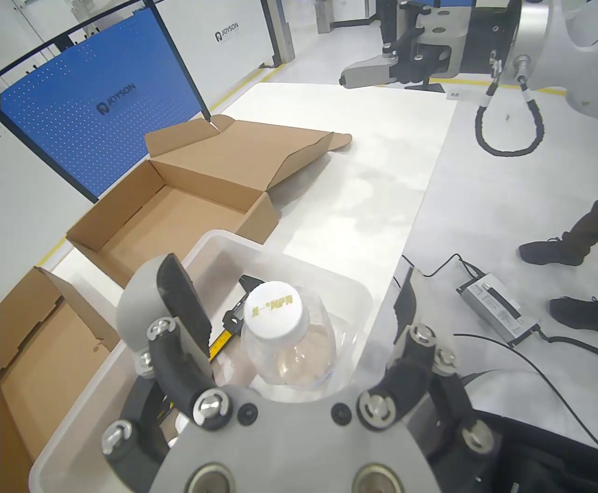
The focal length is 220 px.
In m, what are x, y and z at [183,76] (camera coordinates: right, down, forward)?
(-1.108, -1.787, 2.124)

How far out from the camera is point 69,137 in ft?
5.29

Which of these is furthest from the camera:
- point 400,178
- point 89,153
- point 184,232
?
point 89,153

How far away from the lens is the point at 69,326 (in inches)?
13.78

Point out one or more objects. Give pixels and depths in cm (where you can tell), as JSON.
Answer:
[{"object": "clear plastic white-capped bottle", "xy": [275, 310]}, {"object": "black-and-yellow caliper", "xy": [233, 318], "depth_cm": 28.8}]

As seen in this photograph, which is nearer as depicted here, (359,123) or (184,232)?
(184,232)

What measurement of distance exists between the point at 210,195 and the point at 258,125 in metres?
0.26

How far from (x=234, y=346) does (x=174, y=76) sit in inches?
109.77

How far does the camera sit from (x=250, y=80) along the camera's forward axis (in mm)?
2792

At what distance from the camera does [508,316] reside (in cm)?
78.5

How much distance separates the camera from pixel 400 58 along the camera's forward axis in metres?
0.20

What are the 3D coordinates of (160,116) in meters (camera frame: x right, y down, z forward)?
(-1.312, -1.366, 2.107)

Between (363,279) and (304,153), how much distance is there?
216 millimetres

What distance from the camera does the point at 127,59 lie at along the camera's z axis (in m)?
1.71

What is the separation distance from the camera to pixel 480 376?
56.7 centimetres

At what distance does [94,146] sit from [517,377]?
9.367ft

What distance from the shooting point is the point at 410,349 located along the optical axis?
0.08 meters

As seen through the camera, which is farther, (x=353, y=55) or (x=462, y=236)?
(x=353, y=55)
